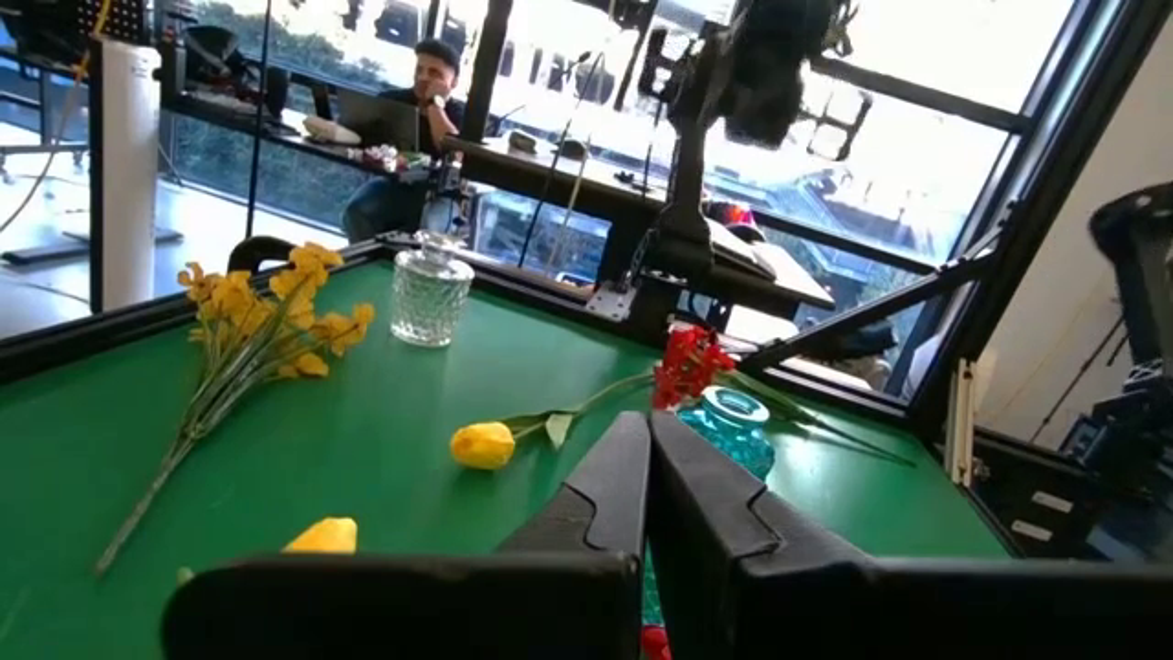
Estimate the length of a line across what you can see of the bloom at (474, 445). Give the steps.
True size ≈ 4.1 cm
Endpoints: (451, 445), (514, 445)
Size in the image = 514 - 451 = 63 px
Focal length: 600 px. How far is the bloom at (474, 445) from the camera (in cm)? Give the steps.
Distance = focal length · true size / size in the image = 600 · 4.1 / 63 = 39.0 cm
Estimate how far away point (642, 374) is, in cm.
64.5
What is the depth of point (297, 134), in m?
2.040
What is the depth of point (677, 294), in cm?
74.2
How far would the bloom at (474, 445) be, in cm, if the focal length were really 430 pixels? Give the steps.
Distance = focal length · true size / size in the image = 430 · 4.1 / 63 = 28.0 cm
